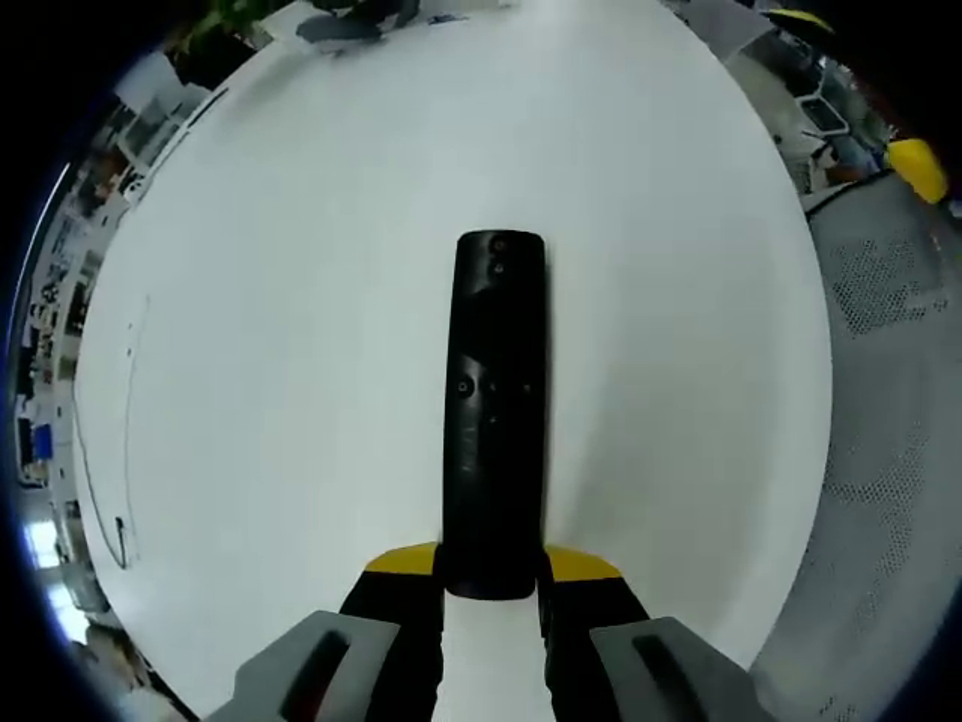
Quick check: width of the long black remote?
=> 1.5 inches
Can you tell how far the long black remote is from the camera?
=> 4.1 inches
